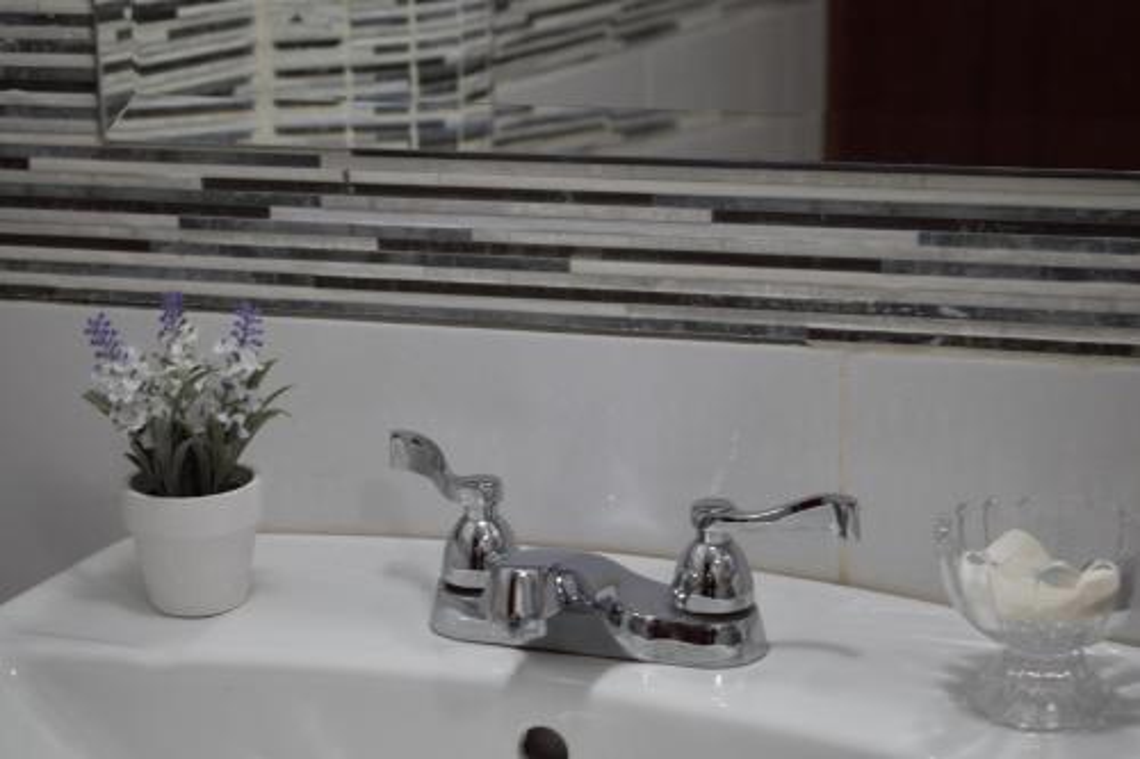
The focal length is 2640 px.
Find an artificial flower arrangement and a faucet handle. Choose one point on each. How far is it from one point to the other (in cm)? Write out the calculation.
Artificial flower arrangement: pixel (185, 400), depth ≈ 119.2 cm
Faucet handle: pixel (726, 559), depth ≈ 116.8 cm
Offset in the image plane ≈ 25.2 cm
Depth offset = 119.2 - 116.8 = 2.4 cm
Distance = √(offset in the image plane² + depth offset²) = √(25.2² + 2.4²) = 25.3 cm
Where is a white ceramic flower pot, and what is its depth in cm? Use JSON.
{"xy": [194, 548], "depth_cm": 120.2}
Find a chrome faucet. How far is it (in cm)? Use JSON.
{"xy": [598, 582], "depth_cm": 117.4}
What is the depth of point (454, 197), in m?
1.257
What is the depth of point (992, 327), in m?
1.197
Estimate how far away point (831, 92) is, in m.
1.188
